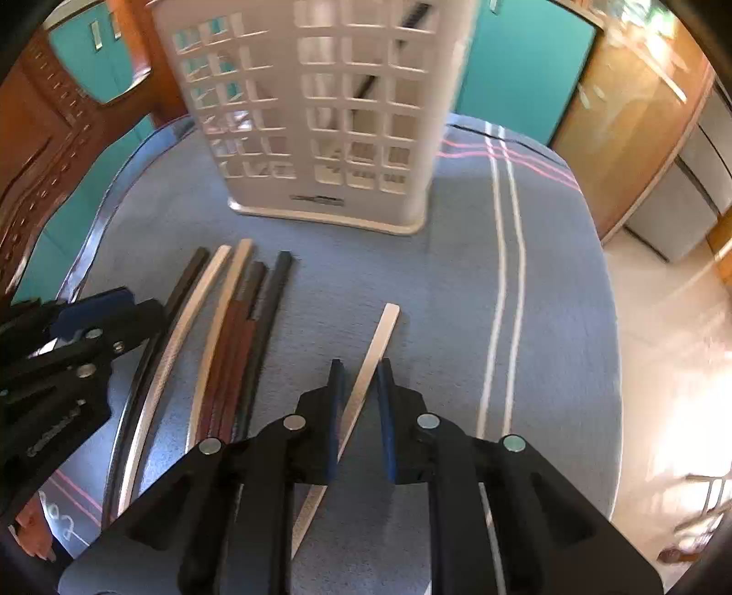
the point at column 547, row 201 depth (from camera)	17.2cm
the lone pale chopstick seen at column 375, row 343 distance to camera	13.3cm
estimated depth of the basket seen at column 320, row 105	10.1cm
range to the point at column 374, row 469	10.6cm
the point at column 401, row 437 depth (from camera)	7.7cm
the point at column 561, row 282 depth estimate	14.4cm
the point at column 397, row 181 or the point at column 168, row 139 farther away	The point at column 168, row 139
